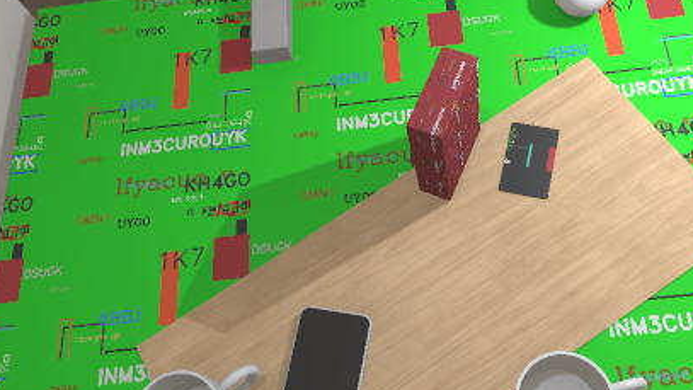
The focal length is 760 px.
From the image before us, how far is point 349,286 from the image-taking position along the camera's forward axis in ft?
2.67

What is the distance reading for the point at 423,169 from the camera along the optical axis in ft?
2.54

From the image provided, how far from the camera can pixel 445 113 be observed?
2.267ft

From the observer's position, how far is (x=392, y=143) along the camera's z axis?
0.87 metres

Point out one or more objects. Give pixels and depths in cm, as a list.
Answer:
- box (445, 123): 68.7 cm

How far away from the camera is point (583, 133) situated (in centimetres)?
83.0

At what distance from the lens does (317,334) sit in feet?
2.60

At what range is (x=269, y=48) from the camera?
35.76 inches

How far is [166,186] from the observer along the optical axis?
2.949ft
